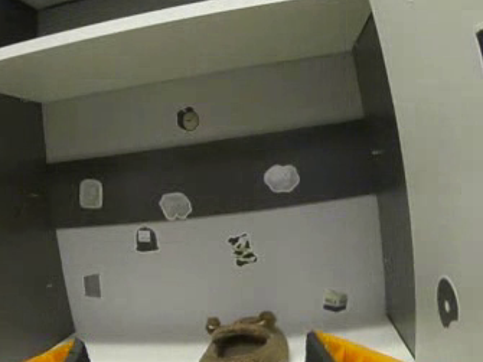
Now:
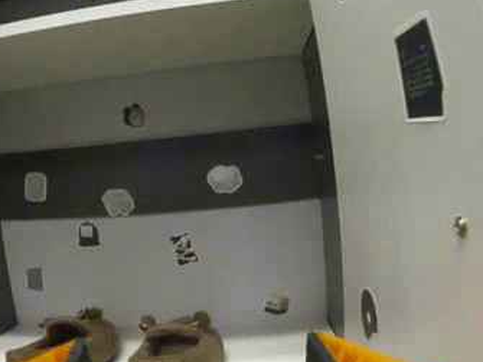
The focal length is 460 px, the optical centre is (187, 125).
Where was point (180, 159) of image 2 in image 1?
[236, 160]
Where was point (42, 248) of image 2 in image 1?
[99, 255]
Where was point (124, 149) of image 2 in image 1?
[179, 152]
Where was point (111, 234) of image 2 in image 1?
[169, 238]
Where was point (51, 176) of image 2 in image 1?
[106, 183]
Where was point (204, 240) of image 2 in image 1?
[262, 240]
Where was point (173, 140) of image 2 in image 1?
[228, 142]
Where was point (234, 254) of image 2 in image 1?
[292, 253]
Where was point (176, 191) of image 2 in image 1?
[233, 192]
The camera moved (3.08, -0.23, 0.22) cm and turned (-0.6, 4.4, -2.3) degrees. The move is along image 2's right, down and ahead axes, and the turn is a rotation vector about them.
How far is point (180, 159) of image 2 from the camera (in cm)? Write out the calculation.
Same point in image 1: (236, 160)
Lens distortion: too large to triangulate
Depth by eye ≈ 68.2 cm
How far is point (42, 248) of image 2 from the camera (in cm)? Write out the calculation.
Same point in image 1: (99, 255)
Lens distortion: too large to triangulate
Depth by eye ≈ 69.0 cm
